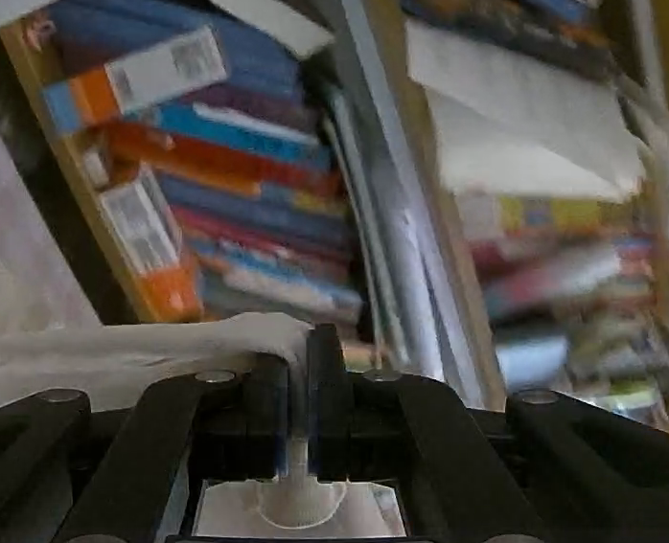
### What's the depth of the spot at x=518, y=319 in this frame in cm? No need to be exact. Format: JSON
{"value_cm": 72}

### Find a crowded bookshelf. Give the pixel, then the depth in cm. Format: JSON
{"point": [498, 85], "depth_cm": 54}

### I want to know how far the spot at x=612, y=298 is from the camera. Give it in cm. No need to be exact. Format: JSON
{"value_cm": 76}

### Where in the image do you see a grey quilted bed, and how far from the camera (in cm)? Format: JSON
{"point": null, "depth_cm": null}

